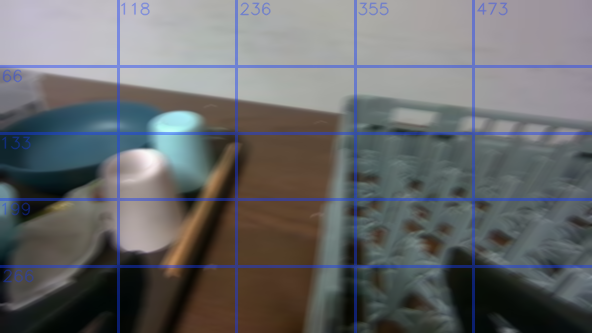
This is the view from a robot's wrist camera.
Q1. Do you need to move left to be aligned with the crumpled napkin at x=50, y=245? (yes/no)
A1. Yes

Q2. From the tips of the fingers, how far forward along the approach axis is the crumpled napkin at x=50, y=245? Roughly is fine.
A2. Roughly 6 in

